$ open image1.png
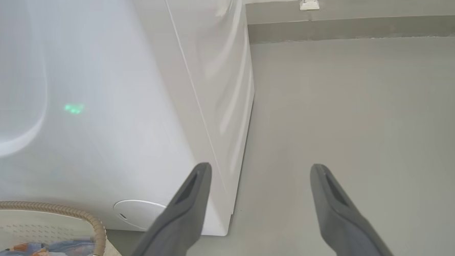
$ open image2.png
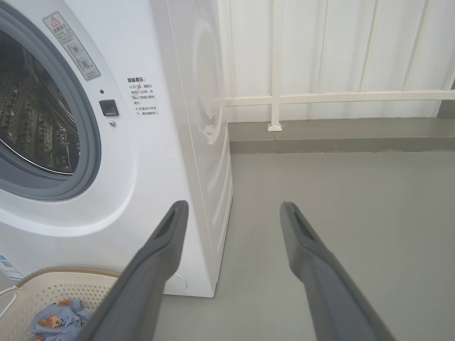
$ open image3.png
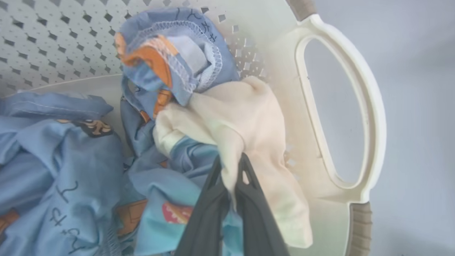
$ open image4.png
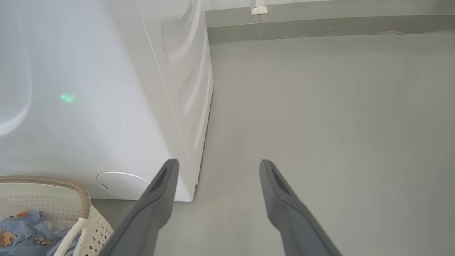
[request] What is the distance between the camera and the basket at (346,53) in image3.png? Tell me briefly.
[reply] The depth is 4.1 inches.
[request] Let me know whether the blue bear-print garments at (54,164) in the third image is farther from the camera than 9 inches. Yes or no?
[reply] No.
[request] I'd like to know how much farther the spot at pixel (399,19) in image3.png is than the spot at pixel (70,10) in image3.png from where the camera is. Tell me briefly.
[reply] It's 12.2 inches deeper.
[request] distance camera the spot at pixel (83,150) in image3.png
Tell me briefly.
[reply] Looks like 4.6 inches.
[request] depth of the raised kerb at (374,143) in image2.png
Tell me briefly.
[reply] Maybe 41.3 inches.
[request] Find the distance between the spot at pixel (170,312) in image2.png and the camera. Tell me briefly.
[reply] Close to 20.1 inches.
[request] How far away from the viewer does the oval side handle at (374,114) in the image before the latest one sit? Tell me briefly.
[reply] Roughly 4.0 inches from the viewpoint.
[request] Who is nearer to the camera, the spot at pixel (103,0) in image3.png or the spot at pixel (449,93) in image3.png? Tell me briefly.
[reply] The spot at pixel (103,0) in image3.png, I think.
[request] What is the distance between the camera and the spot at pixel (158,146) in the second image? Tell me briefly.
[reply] Roughly 12.7 inches from the viewpoint.
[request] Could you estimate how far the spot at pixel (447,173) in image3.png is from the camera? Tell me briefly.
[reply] I'd estimate 16.0 inches.
